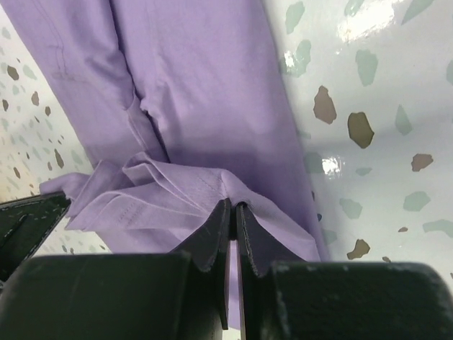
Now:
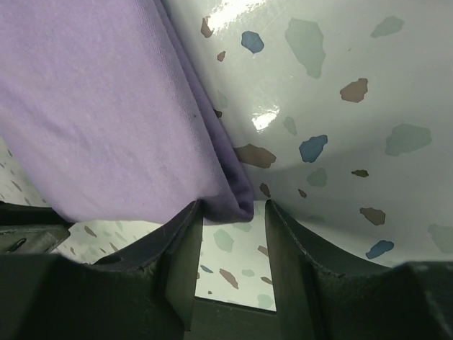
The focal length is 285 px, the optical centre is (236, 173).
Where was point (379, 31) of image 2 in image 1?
out of view
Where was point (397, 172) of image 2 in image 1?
out of view
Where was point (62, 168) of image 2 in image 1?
out of view
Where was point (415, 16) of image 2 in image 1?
out of view
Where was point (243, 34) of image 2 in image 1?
out of view
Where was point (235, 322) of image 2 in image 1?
out of view
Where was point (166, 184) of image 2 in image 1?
out of view
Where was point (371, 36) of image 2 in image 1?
out of view
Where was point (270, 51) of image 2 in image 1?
out of view
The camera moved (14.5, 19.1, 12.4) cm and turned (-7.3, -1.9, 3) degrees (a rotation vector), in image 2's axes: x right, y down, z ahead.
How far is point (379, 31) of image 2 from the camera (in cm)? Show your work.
Match in image 1: out of view, so can't triangulate
Estimated depth ≈ 8.6 cm
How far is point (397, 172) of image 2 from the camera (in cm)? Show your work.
Match in image 1: out of view, so can't triangulate
Estimated depth ≈ 10.7 cm
